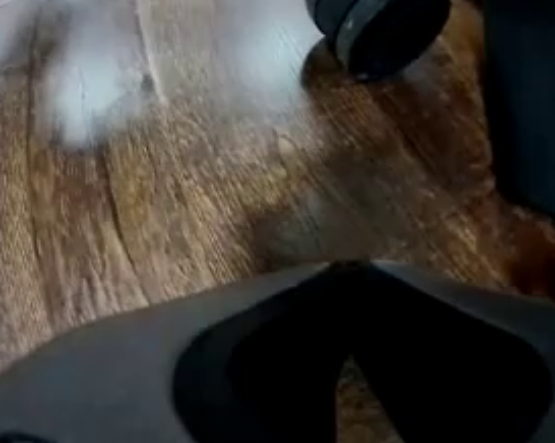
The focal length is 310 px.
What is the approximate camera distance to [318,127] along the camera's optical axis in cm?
13.3

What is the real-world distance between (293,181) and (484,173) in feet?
0.310

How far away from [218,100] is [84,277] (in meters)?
0.091

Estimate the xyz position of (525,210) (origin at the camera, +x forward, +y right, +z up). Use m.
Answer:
(0.124, 0.120, -0.003)

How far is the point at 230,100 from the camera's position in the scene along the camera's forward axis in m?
0.135

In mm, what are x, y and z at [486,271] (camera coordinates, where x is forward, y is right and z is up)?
(117, 87, -27)

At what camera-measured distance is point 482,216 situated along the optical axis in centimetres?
12.3

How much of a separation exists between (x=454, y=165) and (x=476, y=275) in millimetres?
52

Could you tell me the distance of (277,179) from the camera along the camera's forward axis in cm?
12.7

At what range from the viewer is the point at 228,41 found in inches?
5.66

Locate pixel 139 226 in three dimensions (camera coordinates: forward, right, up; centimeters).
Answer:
(12.1, -5.3, -0.4)

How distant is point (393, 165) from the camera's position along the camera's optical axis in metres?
0.129

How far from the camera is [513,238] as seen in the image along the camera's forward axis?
0.396 feet

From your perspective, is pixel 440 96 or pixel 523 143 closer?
pixel 523 143

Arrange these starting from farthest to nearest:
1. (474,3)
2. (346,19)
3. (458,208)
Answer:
(474,3) → (458,208) → (346,19)

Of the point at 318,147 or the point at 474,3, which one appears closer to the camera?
the point at 318,147

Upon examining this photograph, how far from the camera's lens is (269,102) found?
136 mm

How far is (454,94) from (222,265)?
0.145 meters

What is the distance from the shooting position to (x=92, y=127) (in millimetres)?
131

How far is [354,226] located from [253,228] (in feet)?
0.130

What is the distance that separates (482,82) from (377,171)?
0.327 ft

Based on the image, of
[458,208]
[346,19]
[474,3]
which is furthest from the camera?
[474,3]
